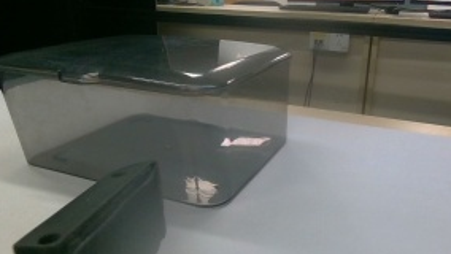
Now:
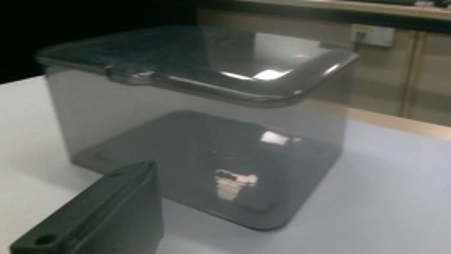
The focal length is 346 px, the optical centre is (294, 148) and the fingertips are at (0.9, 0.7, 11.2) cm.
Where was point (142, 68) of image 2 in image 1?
[91, 69]
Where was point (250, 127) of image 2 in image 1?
[203, 126]
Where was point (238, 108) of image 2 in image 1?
[176, 99]
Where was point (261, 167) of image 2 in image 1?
[208, 156]
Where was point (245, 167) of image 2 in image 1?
[195, 157]
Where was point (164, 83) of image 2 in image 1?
[112, 81]
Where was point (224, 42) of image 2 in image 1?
[172, 46]
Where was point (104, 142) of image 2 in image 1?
[62, 144]
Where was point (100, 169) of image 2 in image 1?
[59, 168]
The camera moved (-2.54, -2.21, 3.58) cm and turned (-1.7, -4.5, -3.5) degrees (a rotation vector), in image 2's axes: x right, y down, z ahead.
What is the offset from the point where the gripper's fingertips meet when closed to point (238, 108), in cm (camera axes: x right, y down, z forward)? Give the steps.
Match in image 1: (176, 99)
Lens distortion: small
Corrected for the turn = (176, 99) rotated by (1.7, 4.5, 3.5) degrees = (209, 84)
Disparity in x = 209 - 238 = -29 px
Pixels from centre = 209 - 294 = -85 px
Depth = (focal length * move right - pixels from centre * move ahead) / disparity = (346 * (-2.54) - (-85) * 3.58) / (-29) = (-878.84 - (-304.3)) / (-29) = -574.54 / (-29) = 19.8 cm
Right of the camera = (x - centre x) * depth / focal length = (238 - 294) * 19.8 / 346 = -3.2 cm
Down from the camera = (y - centre y) * depth / focal length = (108 - 148) * 19.8 / 346 = -2.3 cm
From the fingertips = (right, down, depth) - fingertips = (-3.2, -2.3, 19.8) - (0.9, 0.7, 11.2) = (-4.1, -3.0, 8.6) cm
Is that point where the fingertips would close? no
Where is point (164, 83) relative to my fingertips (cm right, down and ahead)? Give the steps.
Match in image 1: (112, 81)
Lens distortion: small
Corrected for the turn = (112, 81) rotated by (1.7, 4.5, 3.5) degrees = (149, 63)
Disparity in y = 63 - 83 = -20 px
Pixels from centre = 63 - 148 = -85 px
Depth = (focal length * move down - pixels from centre * move ahead) / disparity = (346 * (-2.21) - (-85) * 3.58) / (-20) = (-764.66 - (-304.3)) / (-20) = -460.36 / (-20) = 23.0 cm
Right of the camera = (x - centre x) * depth / focal length = (164 - 294) * 23.0 / 346 = -8.6 cm
Down from the camera = (y - centre y) * depth / focal length = (83 - 148) * 23.0 / 346 = -4.3 cm
From the fingertips = (right, down, depth) - fingertips = (-8.6, -4.3, 23.0) - (0.9, 0.7, 11.2) = (-9.5, -5.0, 11.8) cm
Is that point where the fingertips would close? no
